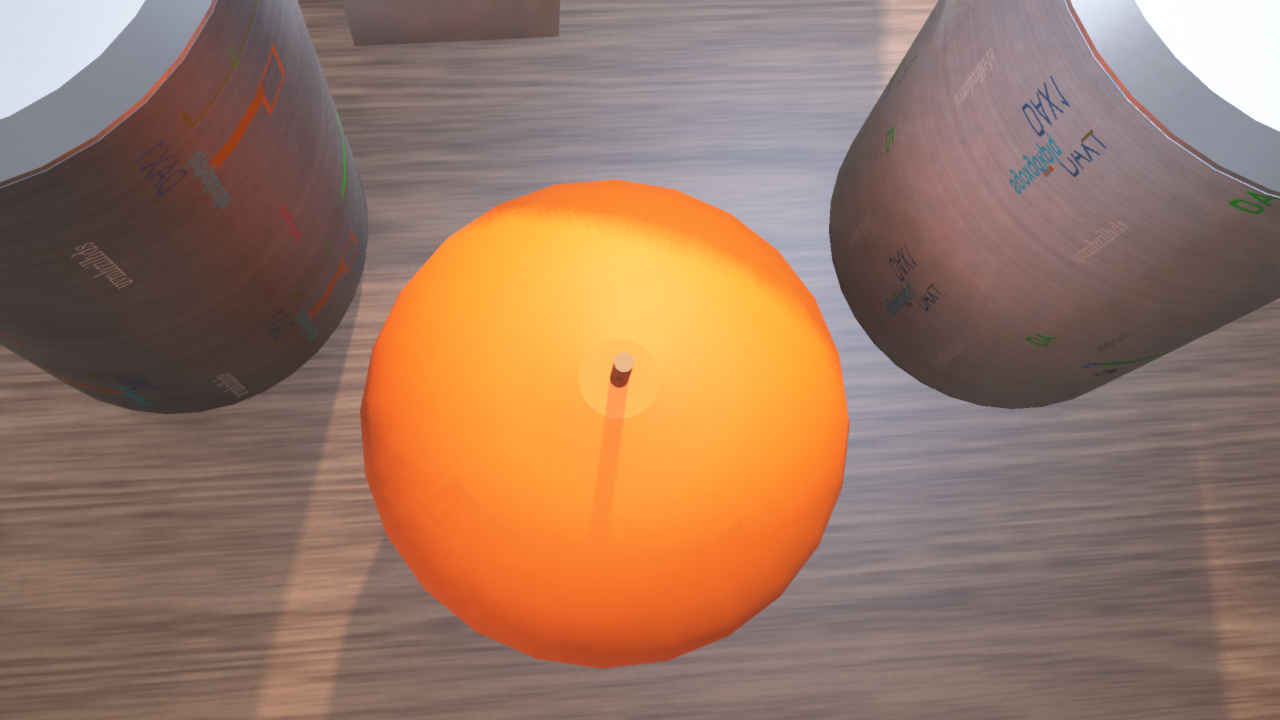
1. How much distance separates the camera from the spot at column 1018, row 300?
20.1cm
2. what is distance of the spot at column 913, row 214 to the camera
21.0cm
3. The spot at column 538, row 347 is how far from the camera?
18.6cm
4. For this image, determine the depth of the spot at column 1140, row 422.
26.1cm
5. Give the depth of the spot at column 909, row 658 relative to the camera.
24.9cm
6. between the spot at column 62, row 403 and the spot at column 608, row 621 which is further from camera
The spot at column 62, row 403
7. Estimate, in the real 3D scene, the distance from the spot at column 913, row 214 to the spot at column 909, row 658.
8.4cm
